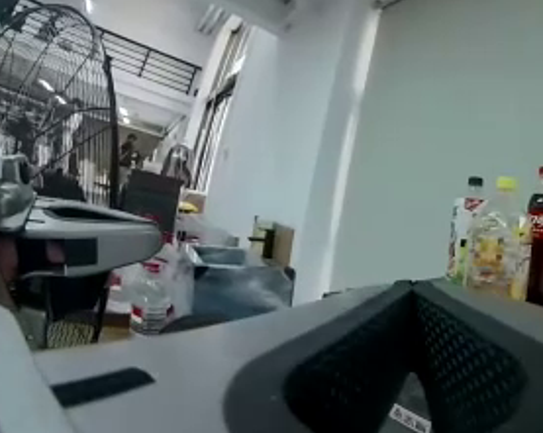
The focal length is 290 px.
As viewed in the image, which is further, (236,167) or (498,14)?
(236,167)

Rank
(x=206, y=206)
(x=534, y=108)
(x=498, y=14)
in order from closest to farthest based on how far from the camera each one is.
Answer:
(x=534, y=108) < (x=498, y=14) < (x=206, y=206)

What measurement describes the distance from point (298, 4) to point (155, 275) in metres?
2.310

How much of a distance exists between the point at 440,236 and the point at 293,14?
2.316 metres

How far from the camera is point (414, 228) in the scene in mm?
1251

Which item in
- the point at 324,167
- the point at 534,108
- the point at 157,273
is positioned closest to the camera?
the point at 534,108

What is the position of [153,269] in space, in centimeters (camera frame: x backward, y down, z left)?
(-209.8, 34.4, 75.7)

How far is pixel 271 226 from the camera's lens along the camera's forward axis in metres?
1.929

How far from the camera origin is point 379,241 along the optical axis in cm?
146.0

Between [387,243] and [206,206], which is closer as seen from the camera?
[387,243]

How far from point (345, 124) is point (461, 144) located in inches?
31.50

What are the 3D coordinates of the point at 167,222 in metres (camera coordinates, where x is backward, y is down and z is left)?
(-2.965, 0.070, 0.943)

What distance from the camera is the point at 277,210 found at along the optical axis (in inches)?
80.02

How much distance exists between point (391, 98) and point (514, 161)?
83.4cm

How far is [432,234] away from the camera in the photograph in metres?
1.155

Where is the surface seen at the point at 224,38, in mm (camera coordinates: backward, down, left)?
(-6540, -3943, 1371)

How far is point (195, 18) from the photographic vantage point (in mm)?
6626

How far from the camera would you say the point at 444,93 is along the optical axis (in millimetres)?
1120

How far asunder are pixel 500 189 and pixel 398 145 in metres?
1.110

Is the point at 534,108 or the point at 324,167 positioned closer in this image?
the point at 534,108

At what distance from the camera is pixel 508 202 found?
0.336 m

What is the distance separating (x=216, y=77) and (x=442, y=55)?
248.21 inches

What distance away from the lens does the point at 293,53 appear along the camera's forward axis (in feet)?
7.482
